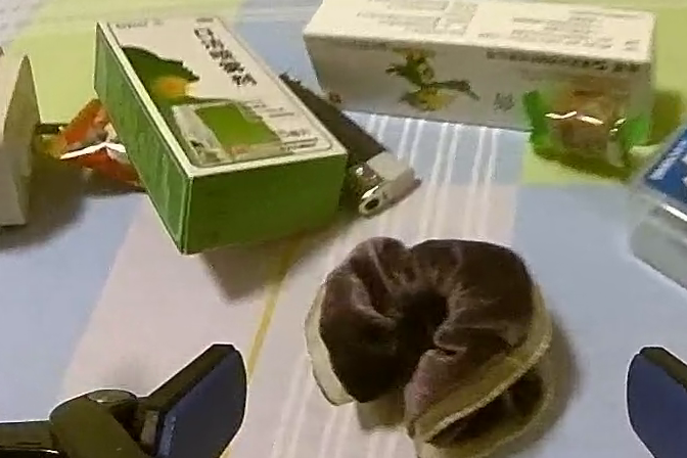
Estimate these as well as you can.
how wide is the green box at (235, 163), more than 4 cm? Reply YES or NO.

YES

The white box at (423, 56) — depth? Tell me briefly.

Roughly 26.4 cm from the viewpoint.

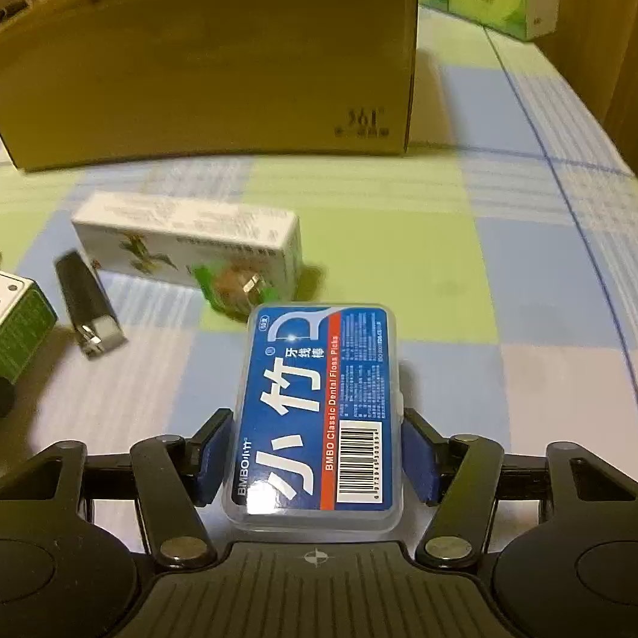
how wide is the blue label at (315, 427), more than 6 cm? Reply YES or NO.

NO

The blue label at (315, 427) — depth? Tell me briefly.

Roughly 12.2 cm from the viewpoint.

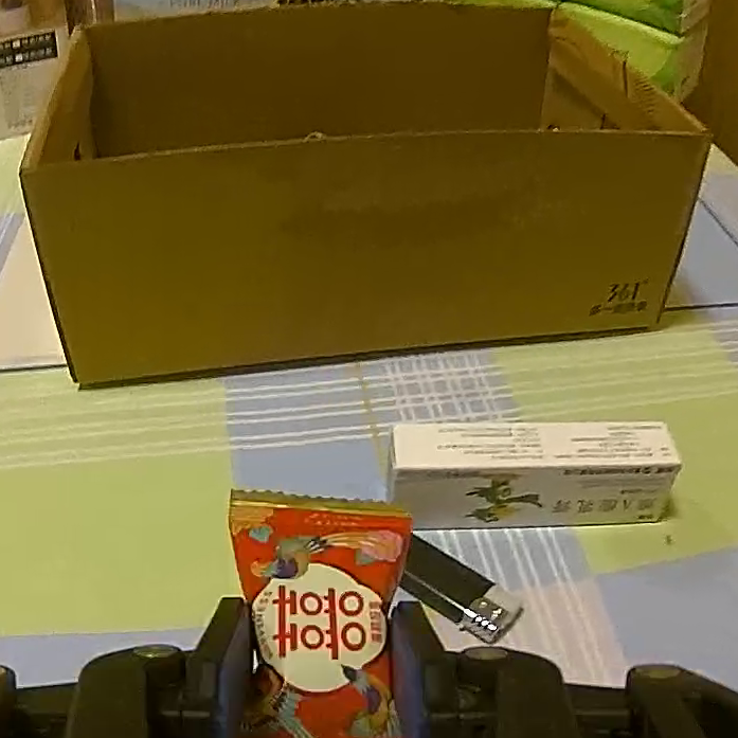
how wide is the small white box at (453, 472), more than 3.1 cm? Reply YES or NO.

YES

The red candy packet at (319, 563) — depth? Tell me briefly.

Roughly 15.9 cm from the viewpoint.

